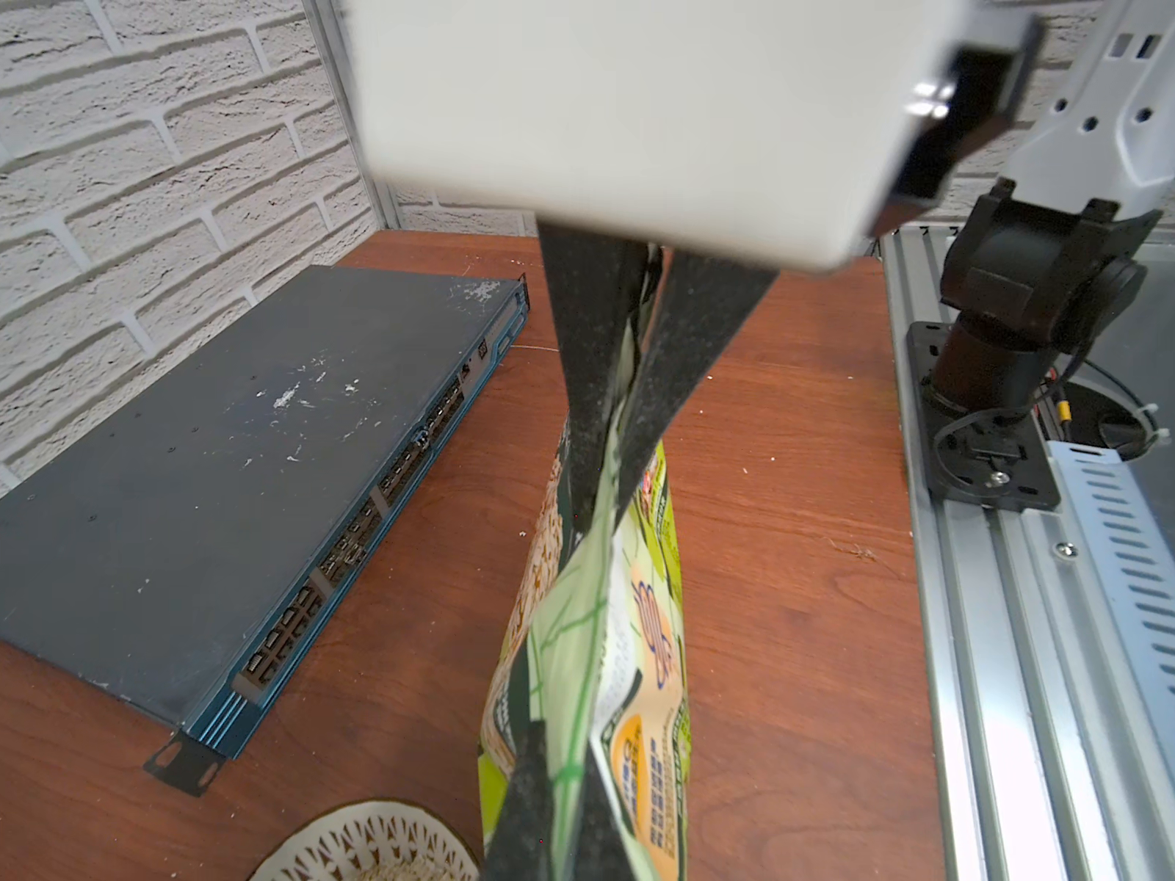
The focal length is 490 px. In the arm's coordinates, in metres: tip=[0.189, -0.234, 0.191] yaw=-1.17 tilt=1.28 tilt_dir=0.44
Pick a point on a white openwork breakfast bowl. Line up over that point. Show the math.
White openwork breakfast bowl: at (352, 840)
Spot straight below the gripper: (559, 734)
Offset right in the image ≈ -0.107 m
Offset up in the image ≈ 0.013 m (measured parallel to the ground, though from here the point appears below the landing spot)
Image right, in the arm's axes = (cos(yaw), sin(yaw)) = (cos(-1.17), sin(-1.17)) = (0.390, -0.921)
Image up, in the arm's axes = (-sin(yaw), cos(yaw)) = (0.921, 0.390)
Move = offset right · image right + offset up · image up = -0.107 · (0.390, -0.921) + 0.013 · (0.921, 0.390) = (-0.030, 0.104) m
Goal = tip + move = (0.189, -0.234) + (-0.030, 0.104) = (0.159, -0.130) m
Distance to move = √((-0.030)² + 0.104²) = 0.108 m
Lined up to begin with (within 0.02 m)? 0.108 ≥ 0.02, so no
